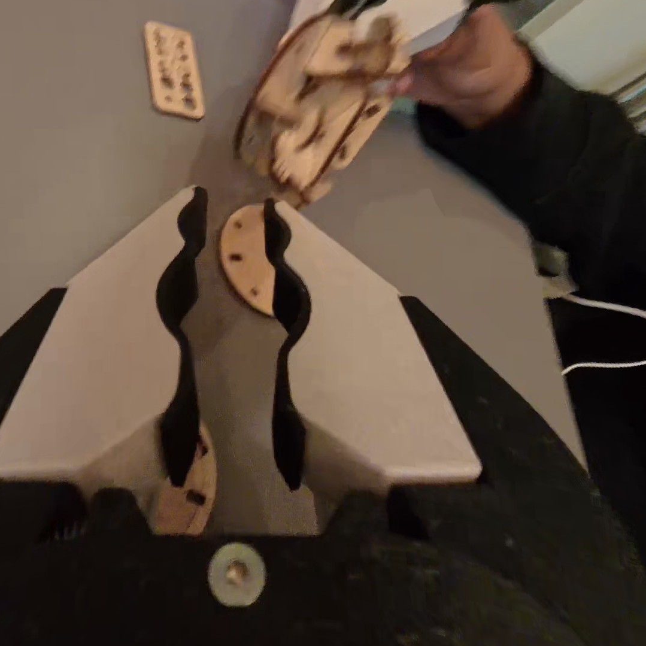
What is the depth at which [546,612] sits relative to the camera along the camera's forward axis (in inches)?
2.27

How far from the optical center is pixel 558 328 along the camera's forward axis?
0.391 metres

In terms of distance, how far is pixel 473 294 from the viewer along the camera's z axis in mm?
302

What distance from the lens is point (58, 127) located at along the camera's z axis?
6.38 inches

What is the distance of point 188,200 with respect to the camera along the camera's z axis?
0.119 metres

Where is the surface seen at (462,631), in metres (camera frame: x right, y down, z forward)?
(0.012, 0.028, 0.055)

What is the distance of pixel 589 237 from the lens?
0.377m

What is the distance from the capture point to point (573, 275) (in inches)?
16.24

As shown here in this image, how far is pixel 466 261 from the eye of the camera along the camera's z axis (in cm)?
31.0

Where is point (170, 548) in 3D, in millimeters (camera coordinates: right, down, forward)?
(-17, 24, 55)

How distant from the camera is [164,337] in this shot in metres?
0.082
